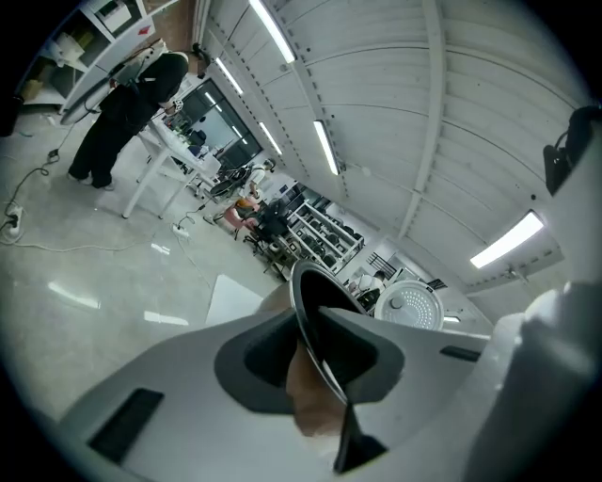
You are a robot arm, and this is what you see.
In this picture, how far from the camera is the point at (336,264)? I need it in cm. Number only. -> 297.1
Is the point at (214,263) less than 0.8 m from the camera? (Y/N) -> N
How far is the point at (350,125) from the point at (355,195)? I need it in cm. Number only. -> 189.6
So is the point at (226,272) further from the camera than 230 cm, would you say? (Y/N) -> N
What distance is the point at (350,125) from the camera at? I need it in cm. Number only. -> 191.4
